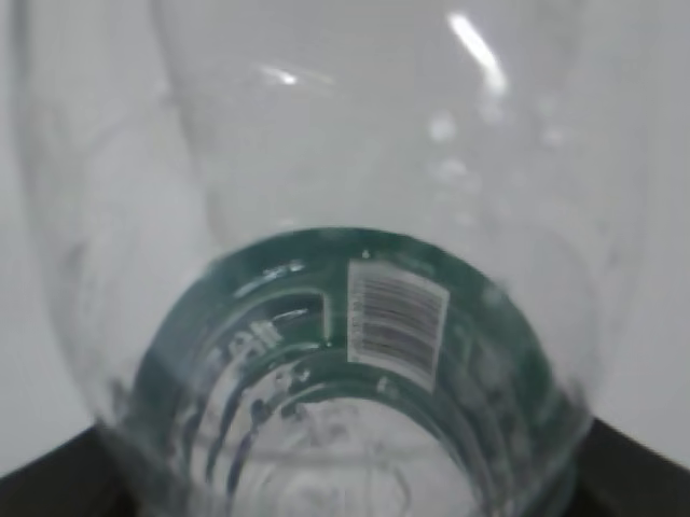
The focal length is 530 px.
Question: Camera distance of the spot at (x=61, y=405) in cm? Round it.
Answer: 29

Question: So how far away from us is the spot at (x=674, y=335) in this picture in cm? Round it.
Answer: 30

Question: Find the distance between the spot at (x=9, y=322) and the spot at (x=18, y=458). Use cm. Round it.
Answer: 7

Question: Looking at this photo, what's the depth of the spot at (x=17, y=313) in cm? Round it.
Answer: 29

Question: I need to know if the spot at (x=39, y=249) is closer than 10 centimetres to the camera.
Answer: No

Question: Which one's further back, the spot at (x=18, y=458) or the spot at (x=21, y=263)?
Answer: spot at (x=21, y=263)

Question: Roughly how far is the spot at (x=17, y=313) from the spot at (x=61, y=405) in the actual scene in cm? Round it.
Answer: 6

